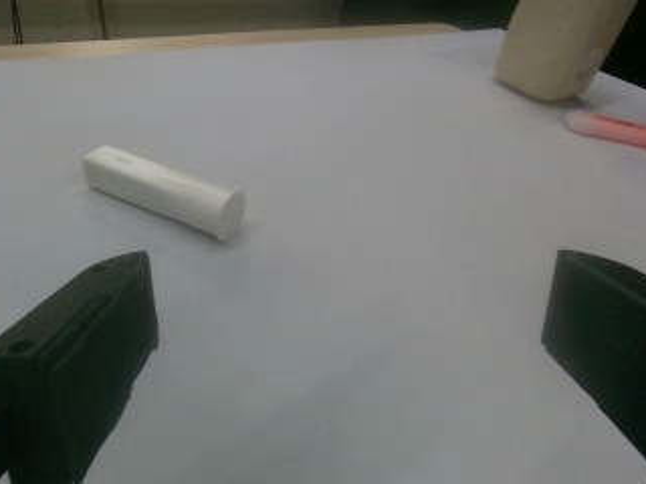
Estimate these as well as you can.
Were the cup and the cylinder at 164,190 swapped, would the camera then see the cylinder at 164,190 to the left or right of the cup?
Right.
Going to the cup after the cylinder at 164,190, would the gripper head right or left?
Right.
Using a camera frame where z increases straight out from the lens, is the z value of the cylinder at 164,190 smaller than that of the cup?
Yes.
Would the camera flash's light be weaker by the time it reached the cylinder at 164,190 than at the cup?
No.
